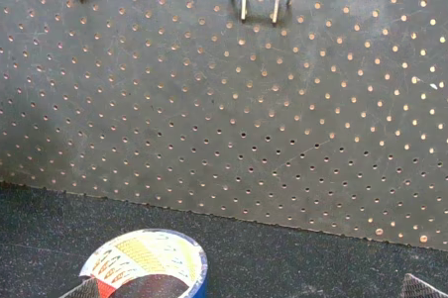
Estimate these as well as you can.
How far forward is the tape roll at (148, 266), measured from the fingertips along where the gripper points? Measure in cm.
14.2 centimeters

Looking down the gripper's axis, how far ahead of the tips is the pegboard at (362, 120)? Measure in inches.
9.4 inches

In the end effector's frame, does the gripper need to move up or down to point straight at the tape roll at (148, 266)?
down

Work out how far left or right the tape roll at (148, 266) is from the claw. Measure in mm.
94 millimeters left

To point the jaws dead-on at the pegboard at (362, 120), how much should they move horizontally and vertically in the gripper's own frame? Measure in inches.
4.1 inches right / 1.0 inches down

